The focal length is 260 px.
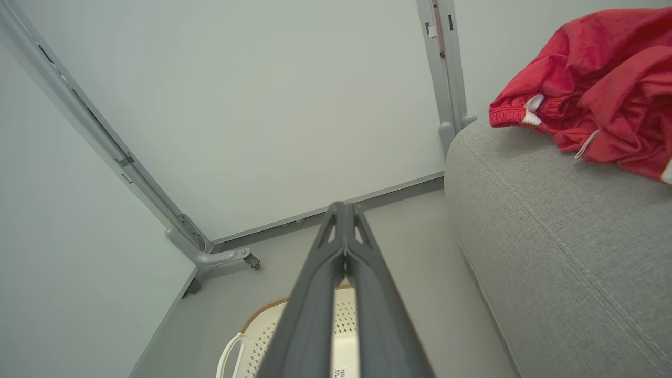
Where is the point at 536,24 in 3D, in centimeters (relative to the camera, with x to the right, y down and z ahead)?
(50.1, -40.6, 61.3)

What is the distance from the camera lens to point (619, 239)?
20.2 cm

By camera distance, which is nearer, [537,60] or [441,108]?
[537,60]

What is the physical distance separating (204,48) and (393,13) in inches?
19.42

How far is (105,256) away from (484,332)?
90.8cm

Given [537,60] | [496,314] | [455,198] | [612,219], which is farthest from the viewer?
[455,198]

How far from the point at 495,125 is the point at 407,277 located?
443 millimetres

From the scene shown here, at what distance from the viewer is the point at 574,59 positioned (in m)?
0.268

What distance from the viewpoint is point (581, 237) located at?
0.225 metres

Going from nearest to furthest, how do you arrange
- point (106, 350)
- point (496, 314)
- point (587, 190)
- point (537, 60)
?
1. point (587, 190)
2. point (537, 60)
3. point (496, 314)
4. point (106, 350)

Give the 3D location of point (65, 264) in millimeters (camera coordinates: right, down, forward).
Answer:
(-624, 177, 566)

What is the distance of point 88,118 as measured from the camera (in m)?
0.723

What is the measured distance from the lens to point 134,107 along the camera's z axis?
2.474 feet

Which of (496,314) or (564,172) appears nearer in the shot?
(564,172)

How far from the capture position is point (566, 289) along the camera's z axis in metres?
0.220

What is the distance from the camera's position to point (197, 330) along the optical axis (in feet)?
2.570

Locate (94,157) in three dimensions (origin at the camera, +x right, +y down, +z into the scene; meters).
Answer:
(-0.668, -0.084, 0.689)

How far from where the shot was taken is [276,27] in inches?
25.18

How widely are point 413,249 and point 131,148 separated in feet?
3.098

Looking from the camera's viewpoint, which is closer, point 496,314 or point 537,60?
point 537,60

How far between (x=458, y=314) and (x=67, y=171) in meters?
0.985

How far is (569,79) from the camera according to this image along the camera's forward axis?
28.4cm

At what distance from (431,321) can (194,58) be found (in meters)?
0.873
